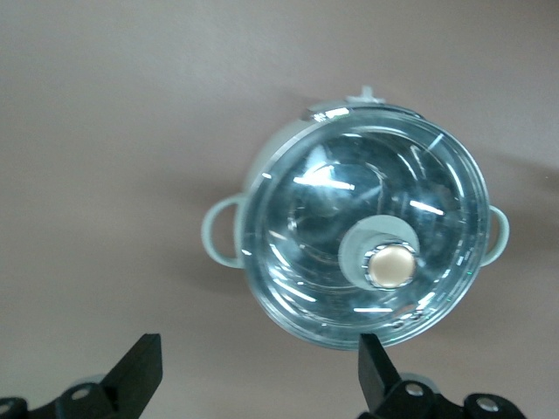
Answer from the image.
How far must you still advance to be level with the lid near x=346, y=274, in inches? Round it. Reply in plain English. -> Close to 5 inches.
Relative to where the hand is now, is the lid left or right? Reply in plain English. -> Right, no doubt.
